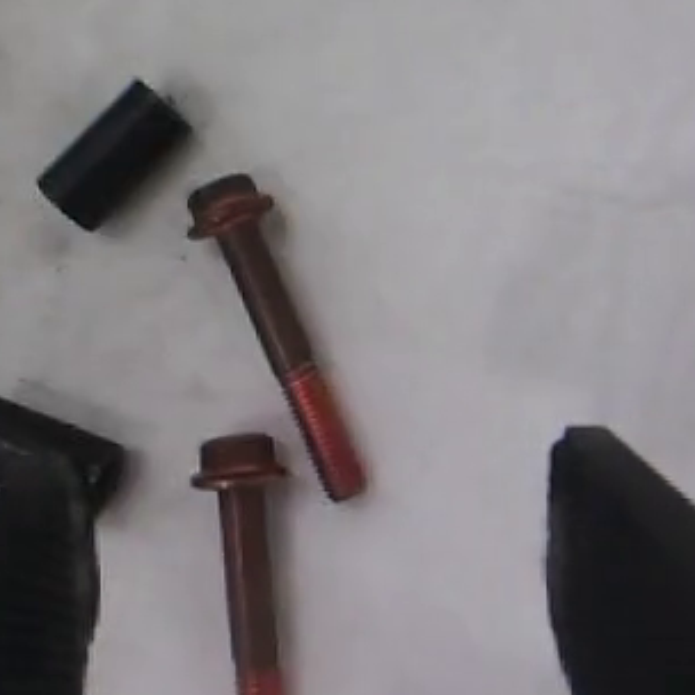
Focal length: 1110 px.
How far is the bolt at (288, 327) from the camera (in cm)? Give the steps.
True span ~ 7.0 cm
Endpoints: (212, 184), (365, 470)
Apparent span = sqrt((365 - 212)**2 + (470 - 184)**2) = 324 px
Depth = focal length * true span / apparent span = 1110 * 7.0 / 324 = 24.0 cm
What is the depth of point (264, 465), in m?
0.231
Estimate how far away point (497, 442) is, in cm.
23.7
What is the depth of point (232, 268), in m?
0.245
